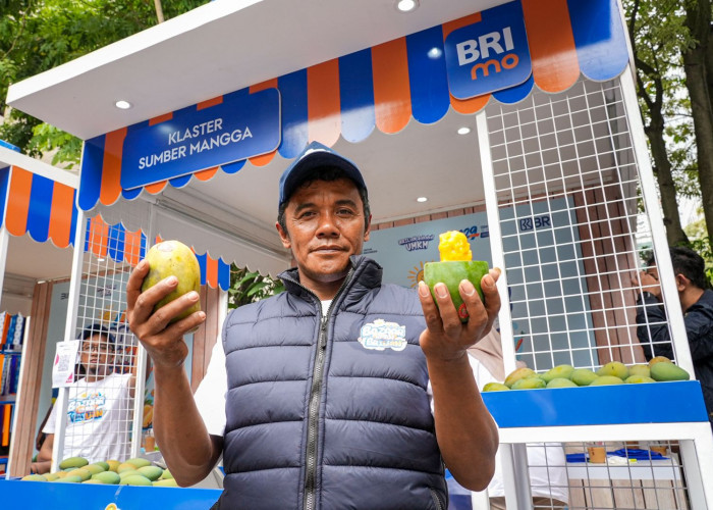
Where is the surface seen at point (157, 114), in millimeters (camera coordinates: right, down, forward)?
(-1617, -1137, 3955)

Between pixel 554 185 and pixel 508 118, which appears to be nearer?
pixel 508 118

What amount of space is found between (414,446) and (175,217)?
14.6 feet

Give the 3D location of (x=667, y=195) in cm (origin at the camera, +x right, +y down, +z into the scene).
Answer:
(487, -93, 762)

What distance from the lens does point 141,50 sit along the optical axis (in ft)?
10.7

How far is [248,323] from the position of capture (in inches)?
58.4

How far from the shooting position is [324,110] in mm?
3414

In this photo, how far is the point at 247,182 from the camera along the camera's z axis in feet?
16.3

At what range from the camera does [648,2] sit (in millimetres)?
8023

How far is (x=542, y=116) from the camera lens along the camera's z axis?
152 inches

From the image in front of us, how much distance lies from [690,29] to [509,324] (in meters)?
7.92

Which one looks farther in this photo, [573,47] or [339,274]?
[573,47]

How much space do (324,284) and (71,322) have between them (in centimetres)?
324

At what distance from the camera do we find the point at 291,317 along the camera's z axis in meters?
1.44

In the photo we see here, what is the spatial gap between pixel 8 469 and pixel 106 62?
730 centimetres

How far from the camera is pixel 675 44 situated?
715 cm

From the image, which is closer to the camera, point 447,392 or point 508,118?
point 447,392

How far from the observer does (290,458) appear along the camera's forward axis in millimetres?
1229

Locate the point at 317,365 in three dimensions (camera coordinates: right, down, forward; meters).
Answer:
(-0.11, 0.30, 1.32)

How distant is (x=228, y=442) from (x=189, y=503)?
44.6 inches

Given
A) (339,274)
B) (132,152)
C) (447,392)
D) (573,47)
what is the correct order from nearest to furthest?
(447,392) < (339,274) < (573,47) < (132,152)

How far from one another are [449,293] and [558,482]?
218 centimetres

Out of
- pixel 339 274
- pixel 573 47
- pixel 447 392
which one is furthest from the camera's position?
pixel 573 47
